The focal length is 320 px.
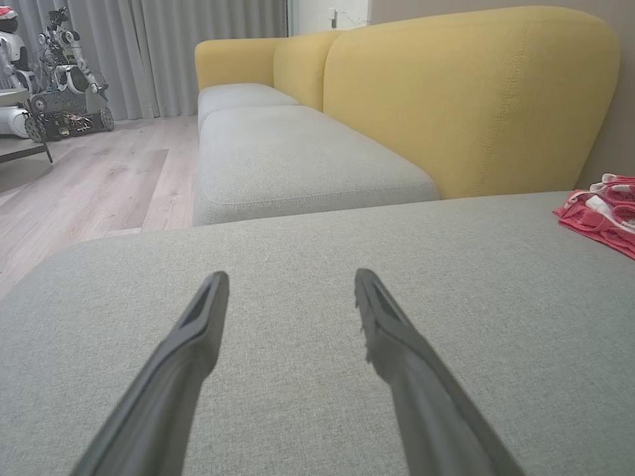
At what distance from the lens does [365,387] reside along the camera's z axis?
9.71 inches

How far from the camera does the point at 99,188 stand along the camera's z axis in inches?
62.14

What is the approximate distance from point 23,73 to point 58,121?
568mm

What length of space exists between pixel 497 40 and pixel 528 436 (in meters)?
0.72

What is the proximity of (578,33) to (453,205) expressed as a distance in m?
0.43

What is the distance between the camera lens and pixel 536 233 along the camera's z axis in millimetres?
453

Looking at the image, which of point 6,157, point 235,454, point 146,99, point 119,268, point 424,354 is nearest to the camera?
point 424,354

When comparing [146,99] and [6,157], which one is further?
[146,99]

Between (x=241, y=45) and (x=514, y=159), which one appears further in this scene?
(x=241, y=45)

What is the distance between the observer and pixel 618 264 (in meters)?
0.39

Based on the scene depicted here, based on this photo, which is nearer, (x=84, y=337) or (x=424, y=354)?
(x=424, y=354)

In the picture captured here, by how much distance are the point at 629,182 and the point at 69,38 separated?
3574 mm

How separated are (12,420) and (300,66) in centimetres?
198.6

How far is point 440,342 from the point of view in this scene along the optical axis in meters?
0.28

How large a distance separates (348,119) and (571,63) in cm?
78.9

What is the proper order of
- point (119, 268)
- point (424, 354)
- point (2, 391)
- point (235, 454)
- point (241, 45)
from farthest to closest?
1. point (241, 45)
2. point (119, 268)
3. point (2, 391)
4. point (235, 454)
5. point (424, 354)

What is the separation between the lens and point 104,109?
2771 millimetres

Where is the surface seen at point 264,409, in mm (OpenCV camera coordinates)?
(-39, 126, 228)

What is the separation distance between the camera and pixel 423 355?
7.3cm

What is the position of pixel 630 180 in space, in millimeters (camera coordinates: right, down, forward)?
(404, -74, 437)

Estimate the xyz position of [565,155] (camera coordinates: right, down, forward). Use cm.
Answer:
(54.4, -18.2, 74.6)

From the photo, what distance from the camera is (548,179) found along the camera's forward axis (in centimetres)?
76.9

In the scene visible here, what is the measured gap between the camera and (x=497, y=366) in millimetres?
268
